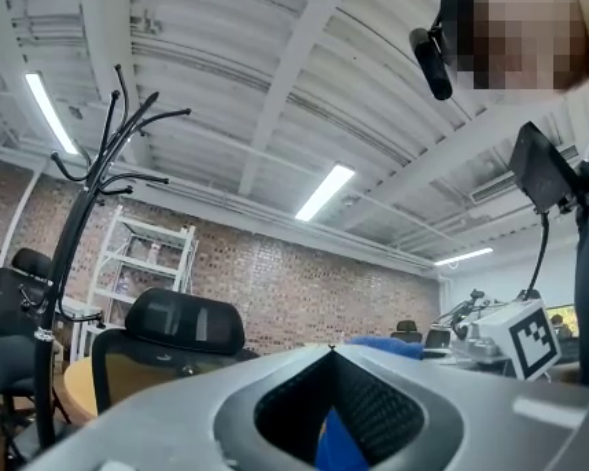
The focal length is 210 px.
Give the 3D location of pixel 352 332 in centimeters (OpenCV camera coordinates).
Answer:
(94.3, 166.2, 322.1)

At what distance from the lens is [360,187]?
8.165ft

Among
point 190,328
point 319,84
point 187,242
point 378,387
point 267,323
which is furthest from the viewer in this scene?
point 267,323

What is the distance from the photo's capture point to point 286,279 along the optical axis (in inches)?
120.02

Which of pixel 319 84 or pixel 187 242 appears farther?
pixel 187 242

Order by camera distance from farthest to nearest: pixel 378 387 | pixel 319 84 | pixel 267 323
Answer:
pixel 267 323, pixel 319 84, pixel 378 387

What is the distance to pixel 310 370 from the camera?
0.086 meters

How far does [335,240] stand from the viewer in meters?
3.348

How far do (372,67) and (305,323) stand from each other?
10.292 ft

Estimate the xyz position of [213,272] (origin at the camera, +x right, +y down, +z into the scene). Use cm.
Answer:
(-105.8, 47.6, 264.3)

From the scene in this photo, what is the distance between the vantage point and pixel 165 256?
2425mm

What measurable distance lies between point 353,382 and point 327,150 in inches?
87.28

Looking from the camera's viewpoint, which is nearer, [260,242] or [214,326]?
[214,326]

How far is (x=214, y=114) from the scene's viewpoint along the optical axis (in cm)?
186.0

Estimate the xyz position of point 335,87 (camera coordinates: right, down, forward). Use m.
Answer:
(0.298, -1.204, 1.452)

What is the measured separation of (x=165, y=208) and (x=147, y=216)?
254mm

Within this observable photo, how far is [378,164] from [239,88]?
1560 millimetres

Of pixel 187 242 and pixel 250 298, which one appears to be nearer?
pixel 187 242

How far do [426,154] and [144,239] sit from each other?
342.1cm

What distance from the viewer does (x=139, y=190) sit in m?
2.499

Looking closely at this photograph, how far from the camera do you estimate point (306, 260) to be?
10.725 feet

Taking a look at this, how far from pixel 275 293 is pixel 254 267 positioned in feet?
1.545

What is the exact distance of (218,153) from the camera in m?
2.323
